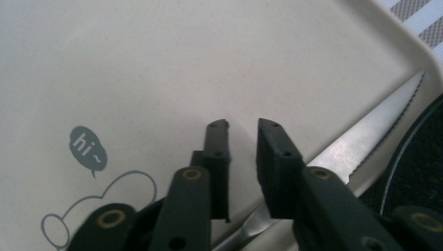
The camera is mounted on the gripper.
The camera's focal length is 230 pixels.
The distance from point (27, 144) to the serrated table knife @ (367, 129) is 21 centimeters.
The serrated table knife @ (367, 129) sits 13 centimeters from the camera.
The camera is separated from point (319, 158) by 13 centimeters.
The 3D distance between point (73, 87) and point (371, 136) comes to 19 centimeters.
